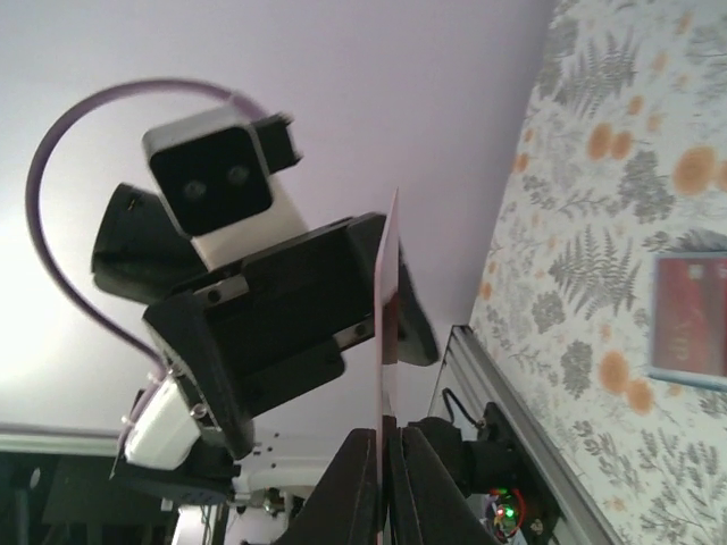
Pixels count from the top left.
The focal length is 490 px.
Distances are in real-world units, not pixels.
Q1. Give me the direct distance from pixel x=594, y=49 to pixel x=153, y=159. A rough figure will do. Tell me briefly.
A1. That's roughly 556 mm.

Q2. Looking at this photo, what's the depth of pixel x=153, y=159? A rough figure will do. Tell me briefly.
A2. It's about 182 mm away.

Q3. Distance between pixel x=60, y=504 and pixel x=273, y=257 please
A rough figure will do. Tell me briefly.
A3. Approximately 993 mm.

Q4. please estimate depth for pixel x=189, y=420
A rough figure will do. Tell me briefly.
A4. 440 mm or so.

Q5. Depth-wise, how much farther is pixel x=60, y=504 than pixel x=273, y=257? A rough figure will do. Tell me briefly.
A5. Pixel x=60, y=504 sits 713 mm further back.

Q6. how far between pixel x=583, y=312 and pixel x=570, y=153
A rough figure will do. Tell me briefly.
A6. Best guess: 197 mm.

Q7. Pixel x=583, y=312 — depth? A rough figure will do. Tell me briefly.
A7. Looks like 517 mm.

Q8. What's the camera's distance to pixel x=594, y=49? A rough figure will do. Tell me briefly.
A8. Somewhere near 557 mm.

